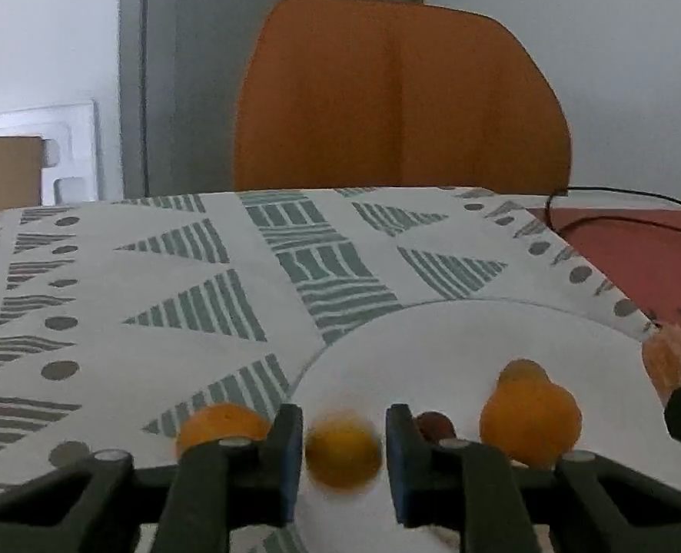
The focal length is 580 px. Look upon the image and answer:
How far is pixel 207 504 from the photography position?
79 mm

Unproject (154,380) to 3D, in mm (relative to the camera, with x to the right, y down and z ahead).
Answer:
(-92, 51, 268)

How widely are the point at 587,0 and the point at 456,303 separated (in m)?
1.01

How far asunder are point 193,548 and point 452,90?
783 mm

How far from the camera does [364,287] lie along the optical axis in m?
0.36

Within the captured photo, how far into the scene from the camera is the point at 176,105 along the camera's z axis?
156.4 centimetres

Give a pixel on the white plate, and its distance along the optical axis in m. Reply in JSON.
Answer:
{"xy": [506, 330], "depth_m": 0.284}

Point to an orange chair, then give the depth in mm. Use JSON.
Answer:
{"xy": [403, 96], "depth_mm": 763}

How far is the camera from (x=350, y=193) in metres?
0.50

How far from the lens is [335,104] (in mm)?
702

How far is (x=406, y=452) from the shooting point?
0.358 feet

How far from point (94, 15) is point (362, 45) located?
1.04 meters

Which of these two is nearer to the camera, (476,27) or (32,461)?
(32,461)

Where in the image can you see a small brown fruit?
(435,425)

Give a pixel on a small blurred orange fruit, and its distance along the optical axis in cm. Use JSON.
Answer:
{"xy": [343, 452], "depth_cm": 13.0}

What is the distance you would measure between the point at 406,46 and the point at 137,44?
100.7 centimetres

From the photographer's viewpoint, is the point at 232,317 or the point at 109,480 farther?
the point at 232,317

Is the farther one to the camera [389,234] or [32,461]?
[389,234]

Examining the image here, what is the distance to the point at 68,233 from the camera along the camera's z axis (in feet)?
1.29

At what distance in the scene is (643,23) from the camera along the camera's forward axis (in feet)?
2.84

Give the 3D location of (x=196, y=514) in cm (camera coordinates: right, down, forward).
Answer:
(-2.1, 3.4, 7.6)

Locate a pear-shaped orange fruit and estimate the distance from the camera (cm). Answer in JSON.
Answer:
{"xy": [529, 416], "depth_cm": 22.1}
